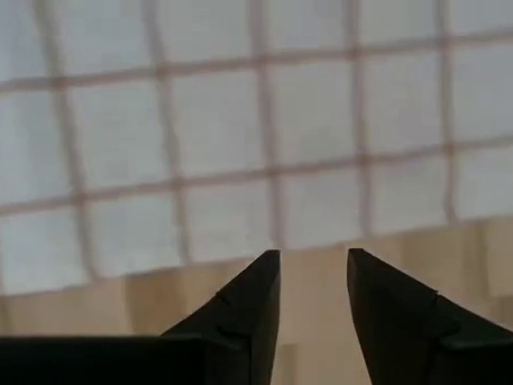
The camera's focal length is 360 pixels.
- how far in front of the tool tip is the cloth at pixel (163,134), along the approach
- The gripper's remaining advance to be level with the cloth is 0.113 m.
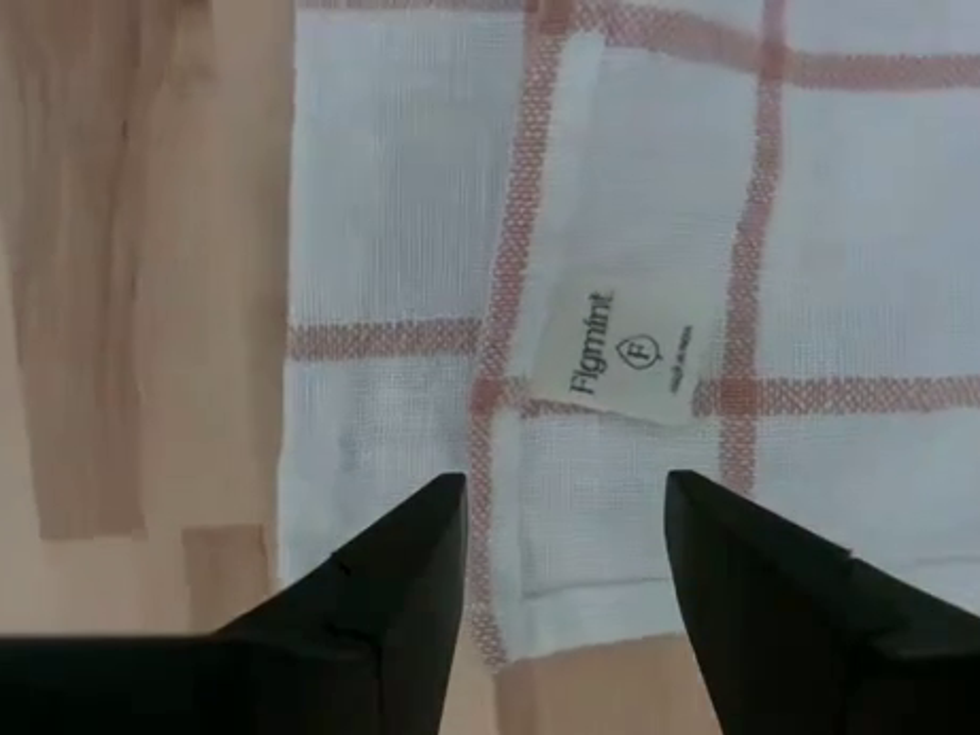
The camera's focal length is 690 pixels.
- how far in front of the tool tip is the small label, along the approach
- The gripper's remaining advance to be level with the small label is 0.034 m.
